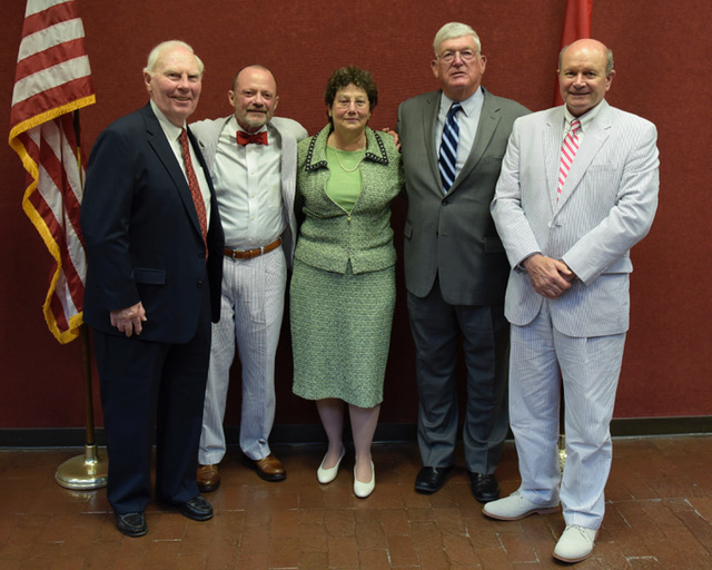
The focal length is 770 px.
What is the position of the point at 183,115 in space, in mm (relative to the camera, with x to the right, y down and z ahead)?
(-689, -676, 3055)

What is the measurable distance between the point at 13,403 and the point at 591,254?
3.01 meters

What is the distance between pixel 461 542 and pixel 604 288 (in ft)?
3.96

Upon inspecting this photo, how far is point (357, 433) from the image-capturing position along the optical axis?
3715mm

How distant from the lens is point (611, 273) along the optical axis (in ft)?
9.86

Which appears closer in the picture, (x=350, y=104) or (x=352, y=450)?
(x=350, y=104)

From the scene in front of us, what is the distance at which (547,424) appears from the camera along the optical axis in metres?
3.30

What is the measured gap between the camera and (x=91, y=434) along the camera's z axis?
376cm

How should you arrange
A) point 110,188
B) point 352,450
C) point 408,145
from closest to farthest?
point 110,188
point 408,145
point 352,450

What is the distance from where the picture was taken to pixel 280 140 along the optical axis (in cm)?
349

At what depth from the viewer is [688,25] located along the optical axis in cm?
381

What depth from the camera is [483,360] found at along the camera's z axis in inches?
138

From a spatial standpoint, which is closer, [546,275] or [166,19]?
[546,275]

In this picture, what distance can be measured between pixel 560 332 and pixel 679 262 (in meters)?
1.37

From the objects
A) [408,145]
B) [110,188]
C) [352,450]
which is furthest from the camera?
[352,450]

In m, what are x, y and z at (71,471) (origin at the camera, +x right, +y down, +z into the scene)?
(-1.38, 0.91, 3.73)

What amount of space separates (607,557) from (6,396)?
305cm

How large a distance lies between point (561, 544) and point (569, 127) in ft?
5.50

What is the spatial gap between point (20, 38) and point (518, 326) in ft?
8.79

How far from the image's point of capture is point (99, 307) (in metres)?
3.02

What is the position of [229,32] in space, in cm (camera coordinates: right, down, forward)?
(-61, -122, 370)

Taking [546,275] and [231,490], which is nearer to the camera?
[546,275]

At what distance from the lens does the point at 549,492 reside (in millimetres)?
3381
